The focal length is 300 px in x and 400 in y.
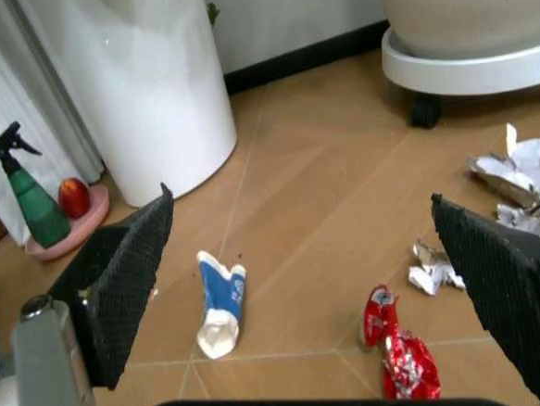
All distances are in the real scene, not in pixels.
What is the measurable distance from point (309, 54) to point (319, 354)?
844 mm

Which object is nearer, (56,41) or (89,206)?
(56,41)

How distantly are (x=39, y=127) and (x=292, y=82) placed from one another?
73.2 cm

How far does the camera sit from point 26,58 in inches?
29.45

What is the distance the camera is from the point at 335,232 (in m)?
0.495

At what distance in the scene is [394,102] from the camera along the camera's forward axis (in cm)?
71.2

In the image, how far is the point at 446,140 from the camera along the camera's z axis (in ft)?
1.832

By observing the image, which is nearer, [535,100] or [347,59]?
[535,100]

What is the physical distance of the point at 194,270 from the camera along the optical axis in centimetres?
54.2

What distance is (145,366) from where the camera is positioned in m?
0.438

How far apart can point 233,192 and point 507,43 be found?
21.09 inches

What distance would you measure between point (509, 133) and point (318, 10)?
695 millimetres

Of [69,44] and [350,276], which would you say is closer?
[350,276]

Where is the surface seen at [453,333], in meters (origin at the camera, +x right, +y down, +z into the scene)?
(0.207, 0.110, 0.335)

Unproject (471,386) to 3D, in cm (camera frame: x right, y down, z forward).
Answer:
(20.5, 13.9, 30.1)

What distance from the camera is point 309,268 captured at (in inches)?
18.22

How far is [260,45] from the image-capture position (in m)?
1.044

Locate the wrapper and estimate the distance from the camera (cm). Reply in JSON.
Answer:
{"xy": [394, 344], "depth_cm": 31.2}
